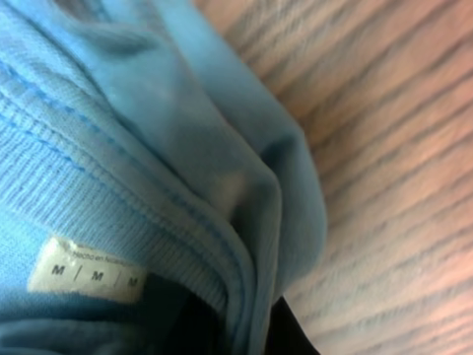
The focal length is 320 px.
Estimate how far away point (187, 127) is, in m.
0.081
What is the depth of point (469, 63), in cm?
8.3
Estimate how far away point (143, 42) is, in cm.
7.9
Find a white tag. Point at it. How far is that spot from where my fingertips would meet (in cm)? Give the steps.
Where the fingertips would meet: pixel (239, 291), depth ≈ 9.5 cm
White tag: pixel (78, 269), depth ≈ 8.4 cm
Forward = object depth − fingertip depth = 8.4 − 9.5 = -1.1 cm
Right of the fingertips ≈ -4.2 cm
Down from the fingertips ≈ -1.0 cm
Total distance = √(forward² + right² + down²) = √((-1.1)² + (-4.2)² + (-1.0)²) = 4.5 cm
